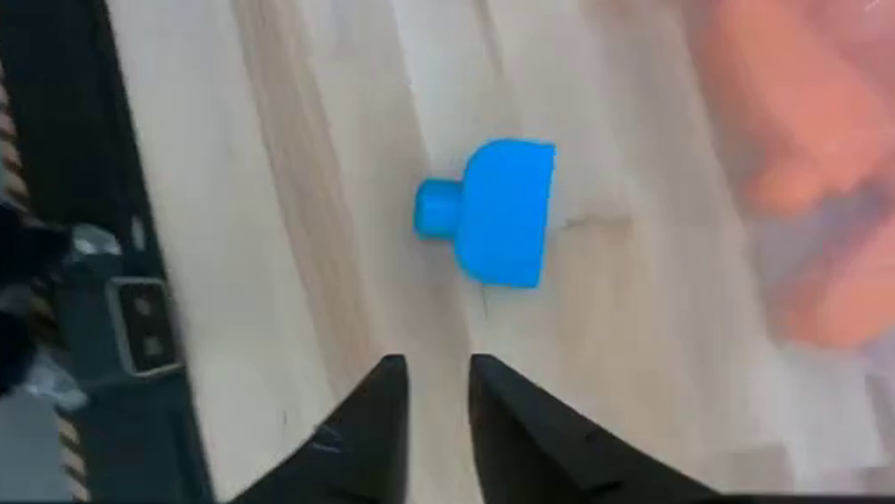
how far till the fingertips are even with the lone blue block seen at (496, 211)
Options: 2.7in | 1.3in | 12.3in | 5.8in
5.8in
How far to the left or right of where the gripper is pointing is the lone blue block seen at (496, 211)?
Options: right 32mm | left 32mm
right 32mm
